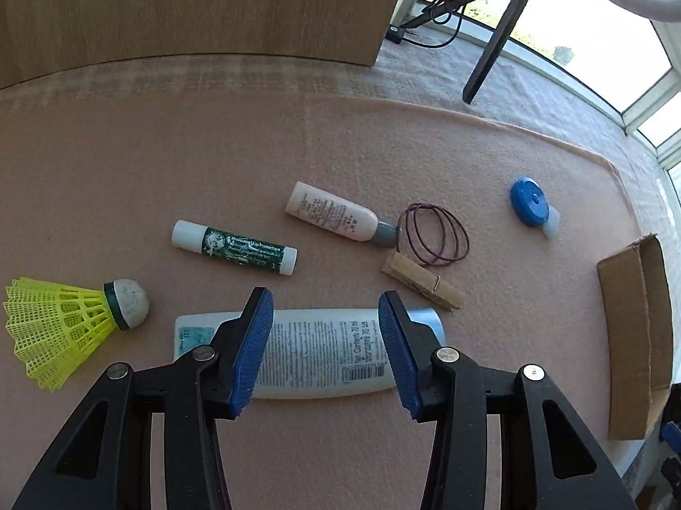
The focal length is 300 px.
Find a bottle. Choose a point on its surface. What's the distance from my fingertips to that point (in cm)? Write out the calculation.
Where the fingertips would meet: at (325, 295), depth: about 13.1 cm
Bottle: at (317, 206), depth: about 17.3 cm
Ahead = object depth - fingertip depth = 17.3 - 13.1 = 4.2 cm
Right of the fingertips: about -0.5 cm
Down from the fingertips: about -4.1 cm
Total distance = sqrt(ahead^2 + right^2 + down^2) = sqrt(4.2^2 + (-0.5)^2 + (-4.1)^2) = 5.9 cm
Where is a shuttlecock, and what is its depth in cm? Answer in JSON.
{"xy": [78, 318], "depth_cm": 10.2}
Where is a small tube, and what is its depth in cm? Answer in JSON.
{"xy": [192, 237], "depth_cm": 15.2}
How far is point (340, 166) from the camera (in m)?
0.210
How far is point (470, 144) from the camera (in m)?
0.257
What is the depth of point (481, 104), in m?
0.299
